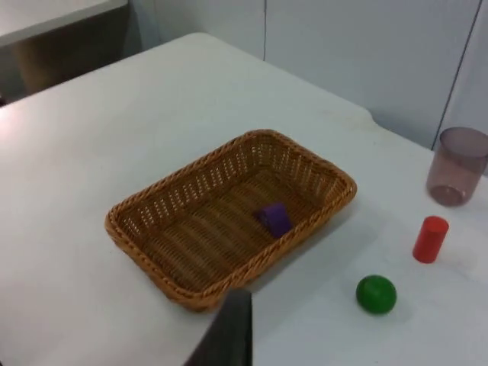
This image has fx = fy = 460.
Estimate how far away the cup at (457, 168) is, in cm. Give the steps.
True size ~ 11.3 cm
Edge pixels: (446, 205), (470, 128)
Size in the image = sqrt((470 - 446)**2 + (205 - 128)**2) = 81 px
Depth = focal length * true size / size in the image = 460 * 11.3 / 81 = 64.2 cm
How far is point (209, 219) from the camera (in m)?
0.646
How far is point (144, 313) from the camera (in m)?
0.545
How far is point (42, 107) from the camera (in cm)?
87.4
